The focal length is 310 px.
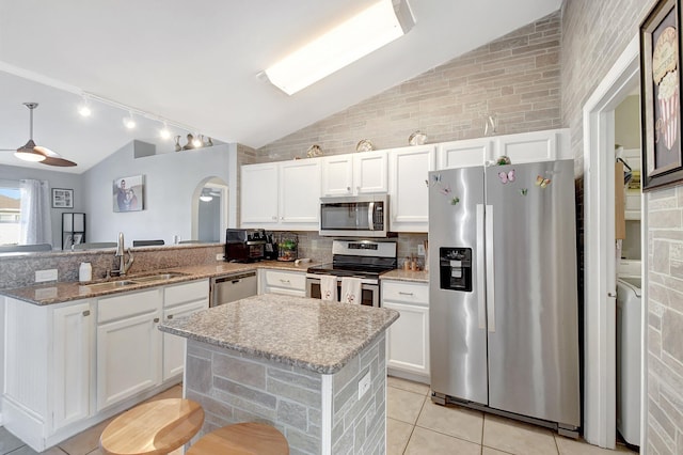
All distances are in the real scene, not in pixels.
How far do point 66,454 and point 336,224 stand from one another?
2.58 metres

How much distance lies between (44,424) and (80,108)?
2.37 m

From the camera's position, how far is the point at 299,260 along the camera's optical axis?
3695 millimetres

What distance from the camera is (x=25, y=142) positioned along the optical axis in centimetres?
490

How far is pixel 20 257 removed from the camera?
85.7 inches

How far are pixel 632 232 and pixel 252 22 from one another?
332 cm

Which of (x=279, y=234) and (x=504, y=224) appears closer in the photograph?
(x=504, y=224)

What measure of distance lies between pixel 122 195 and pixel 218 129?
11.0ft

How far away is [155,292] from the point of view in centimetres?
240

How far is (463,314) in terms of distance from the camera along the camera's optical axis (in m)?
2.28

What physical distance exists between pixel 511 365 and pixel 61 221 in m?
8.13

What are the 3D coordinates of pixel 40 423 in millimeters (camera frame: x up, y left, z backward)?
(-1184, 1822, -1862)

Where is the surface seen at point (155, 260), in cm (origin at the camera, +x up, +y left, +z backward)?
(-33, 188, -310)

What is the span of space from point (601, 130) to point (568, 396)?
1.71 meters

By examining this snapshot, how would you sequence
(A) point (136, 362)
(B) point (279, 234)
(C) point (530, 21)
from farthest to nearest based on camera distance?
(B) point (279, 234)
(C) point (530, 21)
(A) point (136, 362)

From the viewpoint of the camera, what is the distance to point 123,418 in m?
1.10

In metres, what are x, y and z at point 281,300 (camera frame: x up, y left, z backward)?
(-0.42, 0.35, -1.77)

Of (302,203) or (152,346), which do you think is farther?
(302,203)

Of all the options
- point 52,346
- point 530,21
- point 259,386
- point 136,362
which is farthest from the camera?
point 530,21

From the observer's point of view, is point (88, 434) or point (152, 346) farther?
point (152, 346)

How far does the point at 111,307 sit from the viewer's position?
2113 mm

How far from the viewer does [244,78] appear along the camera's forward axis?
9.37 ft

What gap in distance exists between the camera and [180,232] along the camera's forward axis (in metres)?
4.89
